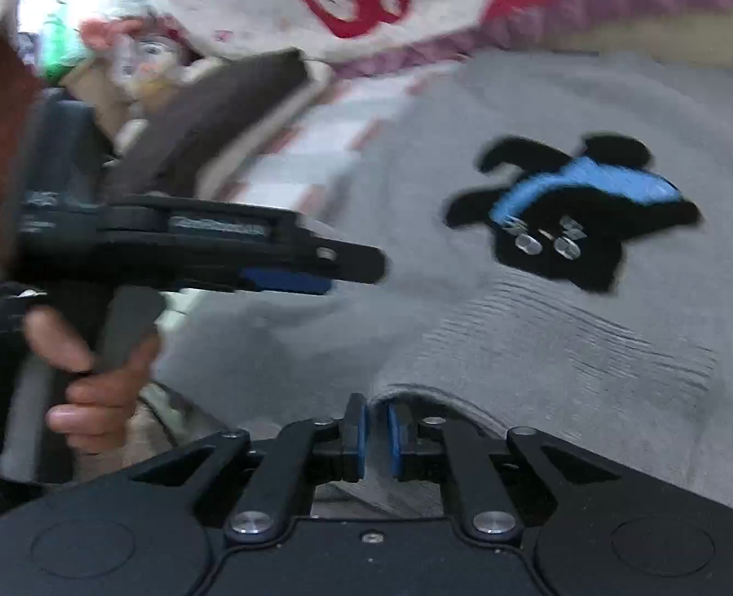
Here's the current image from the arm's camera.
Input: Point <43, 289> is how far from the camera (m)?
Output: 0.129 m
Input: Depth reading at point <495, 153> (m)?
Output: 0.346 m
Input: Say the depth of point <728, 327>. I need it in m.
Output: 0.170 m
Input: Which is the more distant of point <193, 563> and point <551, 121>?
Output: point <551, 121>
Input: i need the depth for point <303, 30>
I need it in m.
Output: 0.681 m
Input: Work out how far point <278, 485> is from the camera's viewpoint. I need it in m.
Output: 0.065 m
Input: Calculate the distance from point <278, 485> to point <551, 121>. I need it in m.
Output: 0.401 m
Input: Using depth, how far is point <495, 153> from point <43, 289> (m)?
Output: 0.353 m
